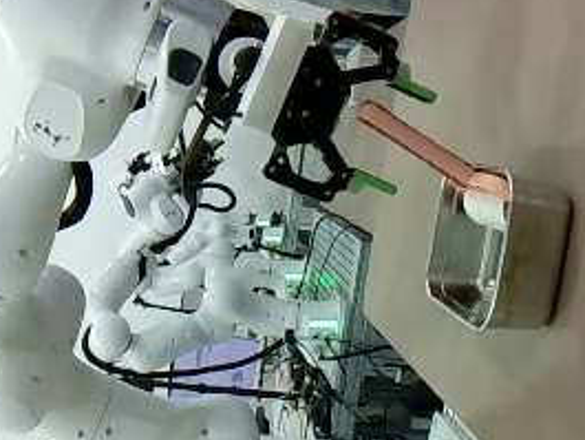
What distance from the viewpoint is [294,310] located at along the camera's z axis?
89.83 inches

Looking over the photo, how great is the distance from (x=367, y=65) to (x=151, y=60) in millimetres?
178

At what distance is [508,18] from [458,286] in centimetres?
28.0

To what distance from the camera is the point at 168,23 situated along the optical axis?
0.576 m

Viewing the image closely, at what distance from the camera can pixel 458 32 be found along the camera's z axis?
0.958m

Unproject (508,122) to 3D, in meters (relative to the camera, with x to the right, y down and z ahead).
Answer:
(0.206, -0.095, 0.747)

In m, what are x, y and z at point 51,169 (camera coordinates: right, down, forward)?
(-0.211, -0.046, 0.684)

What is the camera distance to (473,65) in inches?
34.41

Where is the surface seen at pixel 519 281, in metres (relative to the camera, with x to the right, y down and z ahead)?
(0.167, 0.045, 0.573)

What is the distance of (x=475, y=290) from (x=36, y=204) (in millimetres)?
410

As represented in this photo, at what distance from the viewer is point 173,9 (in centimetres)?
58.0

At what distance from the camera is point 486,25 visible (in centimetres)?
85.0

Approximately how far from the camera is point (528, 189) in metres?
0.576

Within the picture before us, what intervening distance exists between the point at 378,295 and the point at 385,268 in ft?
0.144

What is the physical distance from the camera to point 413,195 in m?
1.043

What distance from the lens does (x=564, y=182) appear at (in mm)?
606

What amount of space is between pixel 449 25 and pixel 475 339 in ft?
1.439
